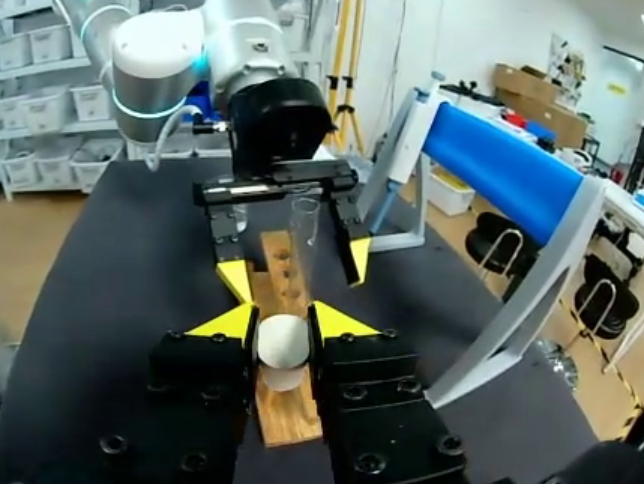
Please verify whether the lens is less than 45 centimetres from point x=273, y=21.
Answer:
yes
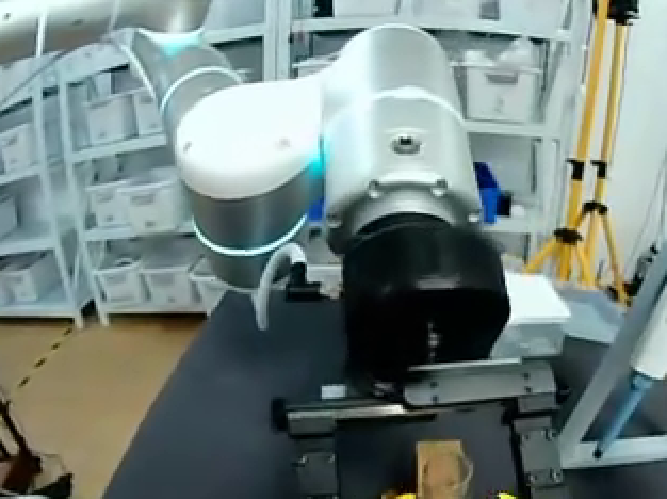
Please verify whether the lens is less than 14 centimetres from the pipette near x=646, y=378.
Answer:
no
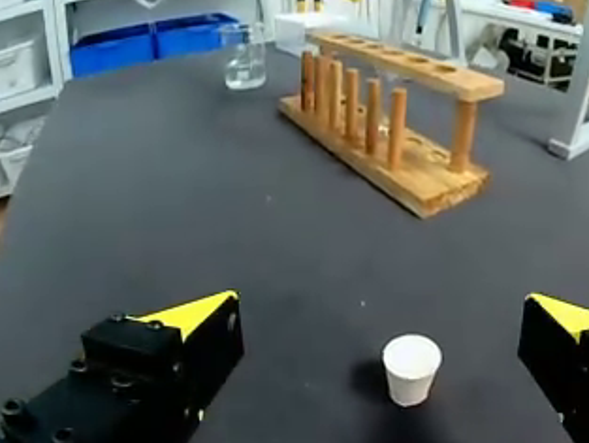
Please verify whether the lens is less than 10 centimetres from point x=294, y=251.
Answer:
no
